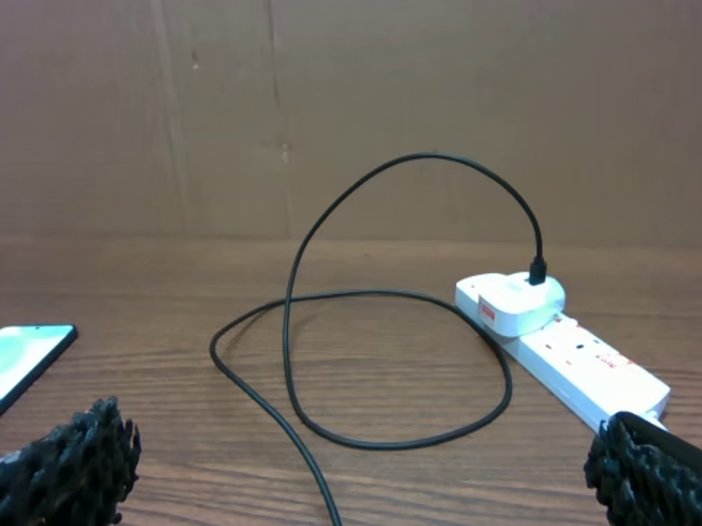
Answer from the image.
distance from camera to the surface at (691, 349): 39.9 cm
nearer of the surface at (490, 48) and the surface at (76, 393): The surface at (76, 393)
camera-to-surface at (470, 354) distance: 41.0 cm
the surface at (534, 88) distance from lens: 53.8 cm
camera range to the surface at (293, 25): 54.9 cm
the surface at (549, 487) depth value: 28.7 cm
